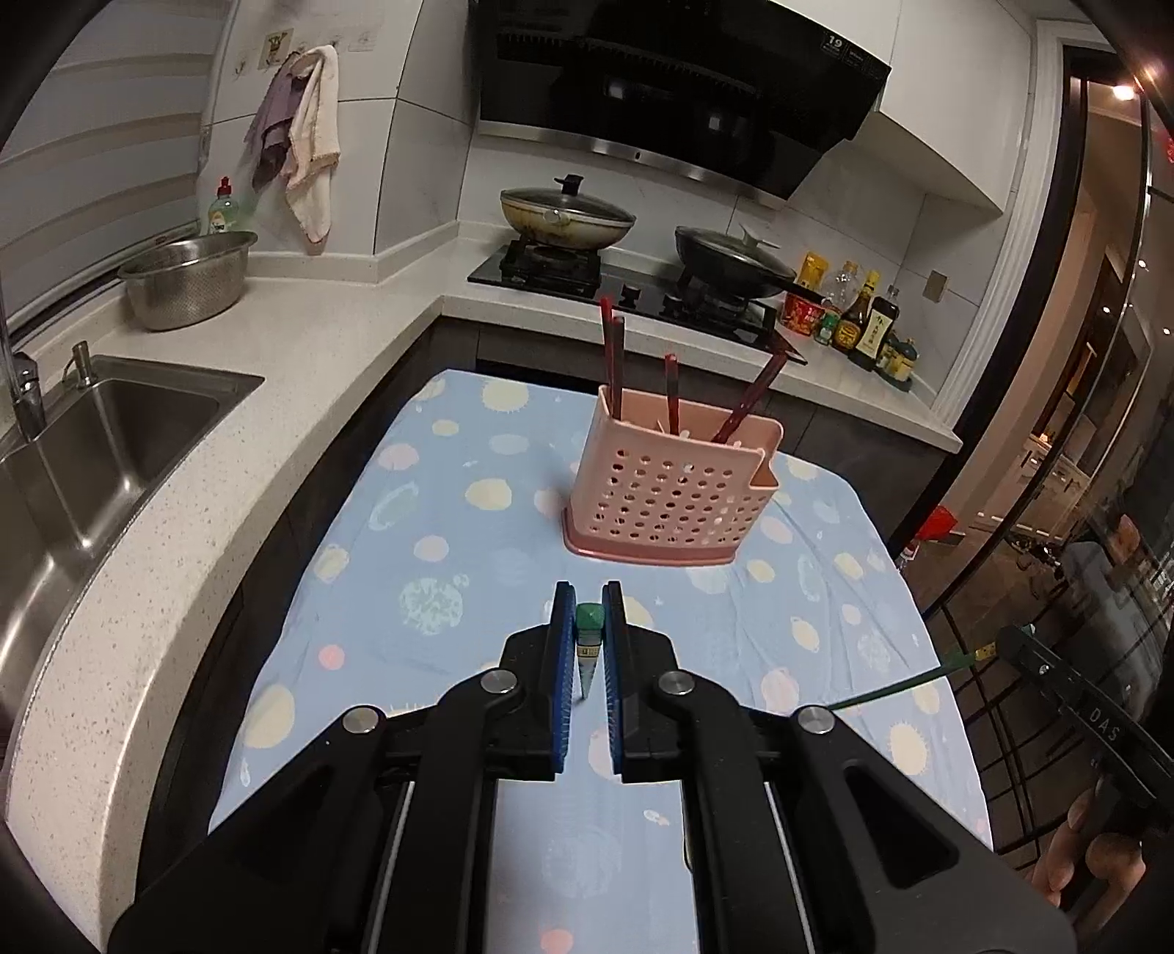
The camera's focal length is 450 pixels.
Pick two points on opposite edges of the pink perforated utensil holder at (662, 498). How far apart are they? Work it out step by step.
Actual size: about 15.7 cm
Opposite edges: (657, 563), (691, 402)
Size in the image = sqrt((691 - 657)^2 + (563 - 402)^2) = 165 px
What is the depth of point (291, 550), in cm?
38.7
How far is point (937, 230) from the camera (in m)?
0.97
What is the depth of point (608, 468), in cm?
36.4
